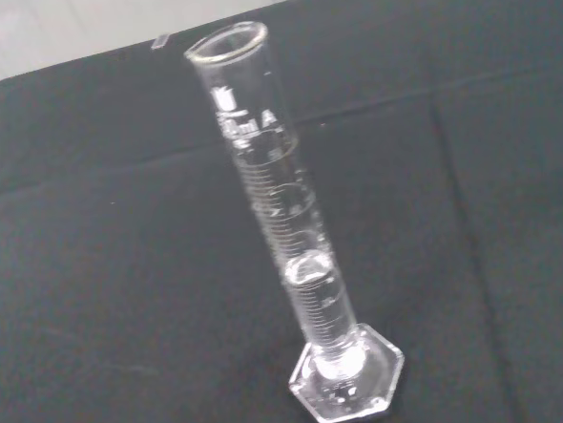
Is the spot at (x=422, y=376) or is the spot at (x=106, y=315) the farther one from the camera? Tell me briefly.
My answer is the spot at (x=106, y=315).
How much distance separates the camera from the spot at (x=210, y=164) (inches)? Tell me briefly.
Depth: 21 inches.
So how far away from us is the spot at (x=367, y=351) in this picture (inches)? Tell me briefly.
I'd say 12 inches.
Camera-to-spot at (x=14, y=398) range (inches)? Tell me briefly.
It's about 15 inches away.
For this image, is the spot at (x=339, y=314) less than 6.6 inches away from the camera? (yes/no)
no
Find the distance between the spot at (x=513, y=270) and the camera. I need it in inches. Tell me briefly.
I'd estimate 14 inches.
